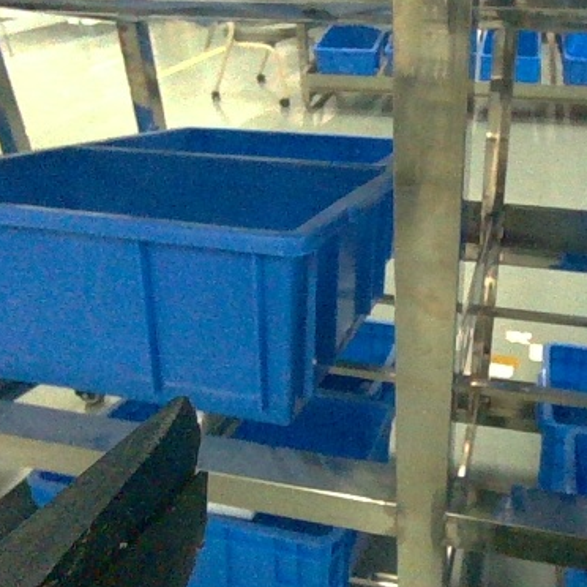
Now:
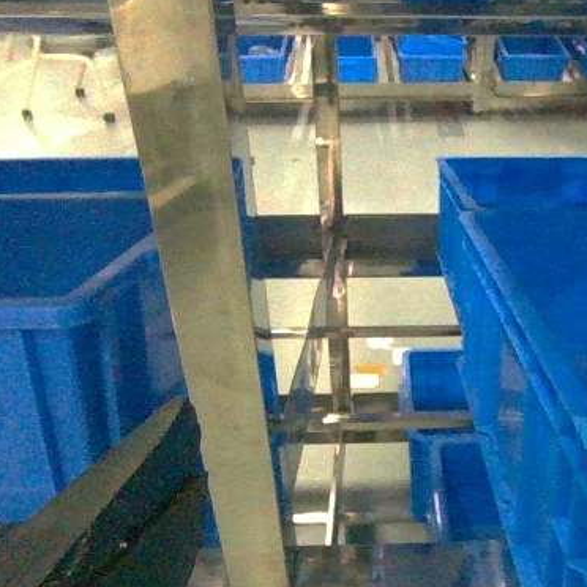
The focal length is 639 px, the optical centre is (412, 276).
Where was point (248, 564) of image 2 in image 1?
[416, 477]
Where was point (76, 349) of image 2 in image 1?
[292, 277]
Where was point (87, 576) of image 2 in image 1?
on the gripper
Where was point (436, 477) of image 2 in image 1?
[568, 464]
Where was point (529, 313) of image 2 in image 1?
out of view
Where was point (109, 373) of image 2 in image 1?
[312, 304]
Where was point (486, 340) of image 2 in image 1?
out of view
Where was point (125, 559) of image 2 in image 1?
on the gripper
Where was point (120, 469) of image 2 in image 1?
on the gripper
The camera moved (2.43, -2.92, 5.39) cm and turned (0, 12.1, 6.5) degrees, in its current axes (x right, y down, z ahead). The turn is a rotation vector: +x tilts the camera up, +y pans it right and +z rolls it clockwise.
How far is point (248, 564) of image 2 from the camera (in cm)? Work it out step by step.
Match in image 1: (416, 477)
Lens distortion: small
With the camera's turn undone = (416, 477) rotated by (0, -12.1, -6.5) degrees = (303, 486)
Shift in y = 486 - 564 = -78 px
Pixels from centre = 486 - 276 = 210 px
Depth = (focal length × move down - pixels from centre × move ahead) / shift = (639 × (-2.92) - 210 × 5.39) / (-78) = (-1865.88 - 1131.9) / (-78) = -2997.78 / (-78) = 38.4 cm
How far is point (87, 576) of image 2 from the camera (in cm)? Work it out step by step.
Match in image 1: it moves with the camera, so can't triangulate
Depth by eye ≈ 7.4 cm
